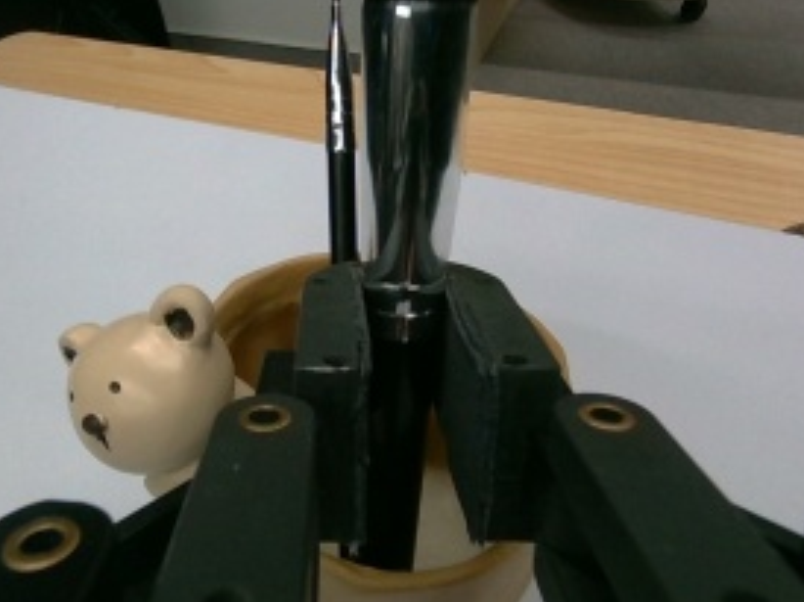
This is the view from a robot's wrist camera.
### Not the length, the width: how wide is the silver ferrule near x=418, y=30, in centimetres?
About 1.3 cm

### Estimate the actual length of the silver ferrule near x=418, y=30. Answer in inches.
About 1.8 in

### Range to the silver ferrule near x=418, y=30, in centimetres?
About 7.8 cm

